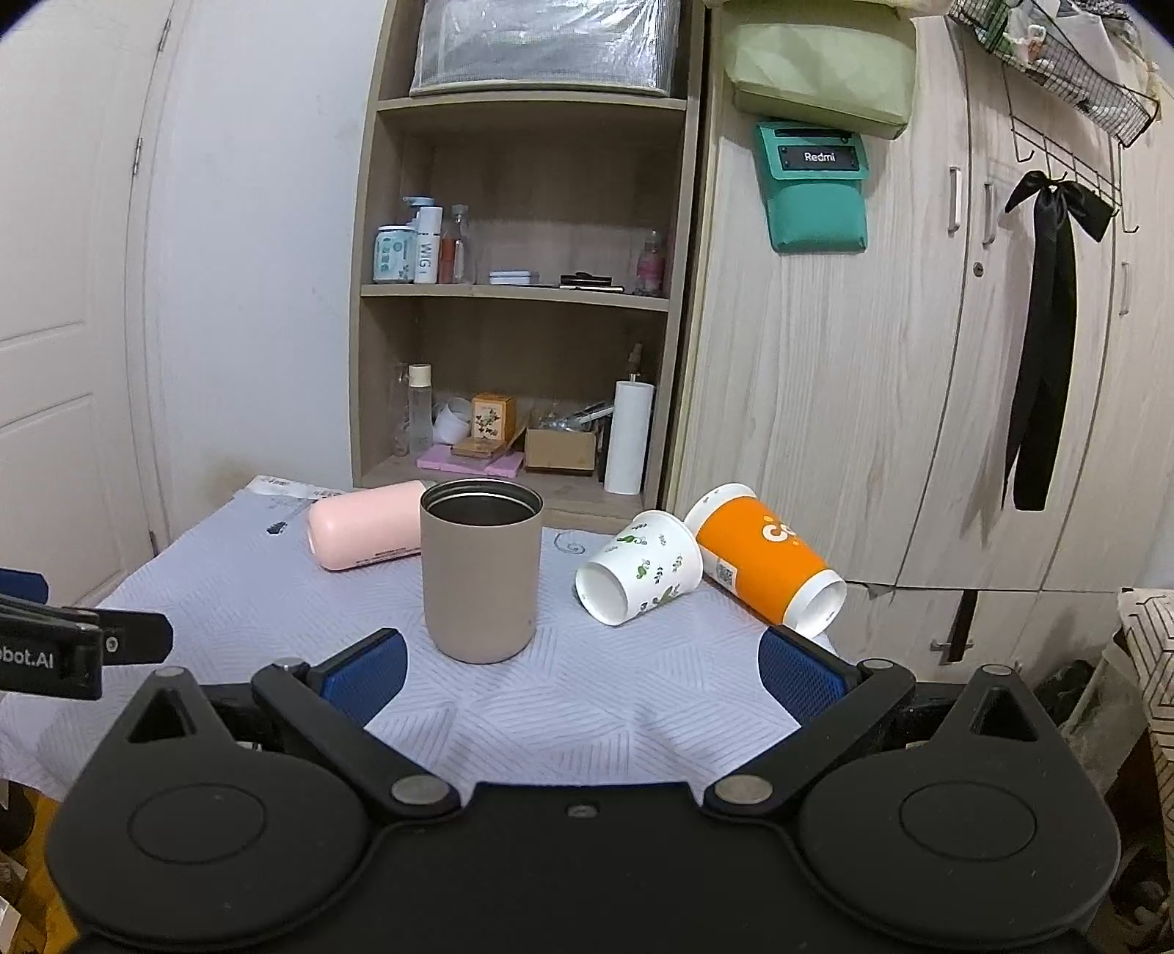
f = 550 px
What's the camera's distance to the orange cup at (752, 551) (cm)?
I'd estimate 41.3 cm.
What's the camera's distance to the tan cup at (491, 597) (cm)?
I'd estimate 31.6 cm.
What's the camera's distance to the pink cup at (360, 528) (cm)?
I'd estimate 41.3 cm.
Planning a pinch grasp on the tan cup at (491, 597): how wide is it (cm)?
Maybe 7.1 cm.
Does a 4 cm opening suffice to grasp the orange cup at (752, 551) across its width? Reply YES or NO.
NO
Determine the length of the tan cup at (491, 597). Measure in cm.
It measures roughly 11.9 cm.
